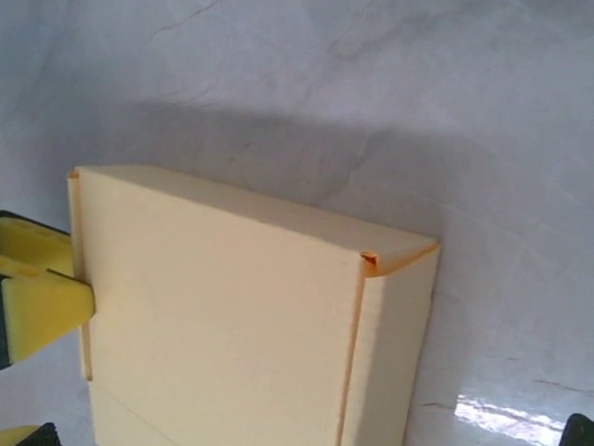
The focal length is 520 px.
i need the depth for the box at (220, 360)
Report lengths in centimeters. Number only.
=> 17.4
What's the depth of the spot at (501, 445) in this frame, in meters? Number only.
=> 0.159
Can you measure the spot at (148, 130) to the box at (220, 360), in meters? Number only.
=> 0.123
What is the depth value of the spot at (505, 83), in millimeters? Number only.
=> 143
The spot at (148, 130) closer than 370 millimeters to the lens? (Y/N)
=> Y
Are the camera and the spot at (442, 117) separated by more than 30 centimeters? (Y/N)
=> N
